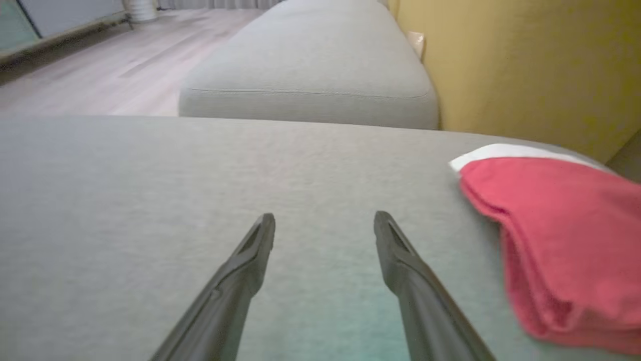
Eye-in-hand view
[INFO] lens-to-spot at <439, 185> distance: 22.5 cm.
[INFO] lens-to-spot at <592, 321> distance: 11.7 cm.
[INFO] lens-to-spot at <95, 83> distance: 140.5 cm.
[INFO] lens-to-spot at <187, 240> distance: 17.4 cm.
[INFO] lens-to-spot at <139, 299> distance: 14.5 cm.
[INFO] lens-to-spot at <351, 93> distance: 47.3 cm.
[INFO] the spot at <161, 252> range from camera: 16.7 cm.
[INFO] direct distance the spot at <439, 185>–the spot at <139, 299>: 24.3 cm.
